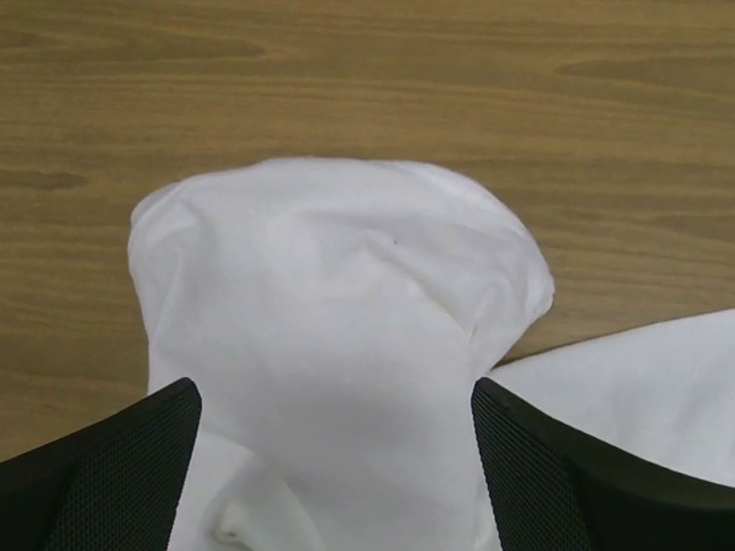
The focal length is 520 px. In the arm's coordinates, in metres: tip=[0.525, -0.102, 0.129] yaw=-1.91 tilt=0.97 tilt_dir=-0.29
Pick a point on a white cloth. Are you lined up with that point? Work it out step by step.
White cloth: at (334, 299)
Going straight down, the gripper lands at: (350, 385)
Error right in the image ≈ -0.006 m
Error up in the image ≈ 0.035 m
Image right, in the arm's axes = (cos(yaw), sin(yaw)) = (cos(-1.91), sin(-1.91)) = (-0.333, -0.943)
Image up, in the arm's axes = (-sin(yaw), cos(yaw)) = (0.943, -0.333)
Move = error right × image right + error up × image up = -0.006 × (-0.333, -0.943) + 0.035 × (0.943, -0.333) = (0.035, -0.006) m
Target = tip + move = (0.525, -0.102) + (0.035, -0.006) = (0.560, -0.108) m
Length of the move = √(0.035² + (-0.006)²) = 0.036 m
Lined up (within 0.02 m)? 0.036 ≥ 0.02, so no
